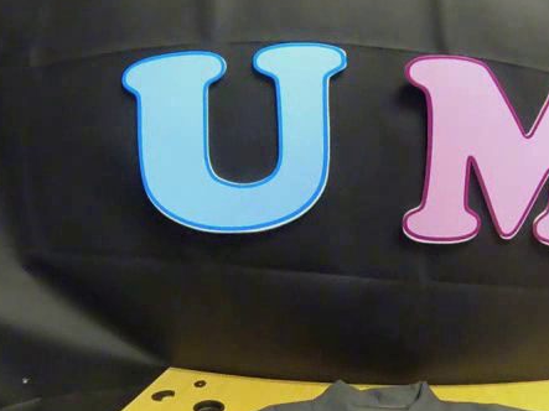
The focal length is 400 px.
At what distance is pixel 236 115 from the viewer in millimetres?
566

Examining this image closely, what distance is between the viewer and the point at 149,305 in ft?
2.209

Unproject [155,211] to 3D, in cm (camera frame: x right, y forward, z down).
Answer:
(-19.1, 61.9, 0.6)

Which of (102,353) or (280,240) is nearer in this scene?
(280,240)

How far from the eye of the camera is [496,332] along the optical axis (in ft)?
1.796

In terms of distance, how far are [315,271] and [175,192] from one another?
25.4 cm

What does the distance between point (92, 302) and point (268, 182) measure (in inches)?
17.44

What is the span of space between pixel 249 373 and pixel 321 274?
28.2cm

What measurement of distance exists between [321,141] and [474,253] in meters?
0.288

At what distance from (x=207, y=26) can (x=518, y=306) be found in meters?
0.693

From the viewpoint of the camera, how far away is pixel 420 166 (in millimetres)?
526

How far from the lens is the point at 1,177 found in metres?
0.667

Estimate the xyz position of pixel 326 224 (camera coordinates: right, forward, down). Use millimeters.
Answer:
(75, 571, 31)

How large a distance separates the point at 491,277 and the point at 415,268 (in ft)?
0.404

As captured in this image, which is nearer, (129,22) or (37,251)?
(129,22)

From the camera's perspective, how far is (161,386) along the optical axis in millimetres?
665

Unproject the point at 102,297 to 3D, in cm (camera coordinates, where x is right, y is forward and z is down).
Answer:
(-33.1, 68.7, 19.0)

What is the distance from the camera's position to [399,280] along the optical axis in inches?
22.38

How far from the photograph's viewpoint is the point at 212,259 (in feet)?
2.037

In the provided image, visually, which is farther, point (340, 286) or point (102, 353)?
point (102, 353)

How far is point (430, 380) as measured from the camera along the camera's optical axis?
1.990 feet
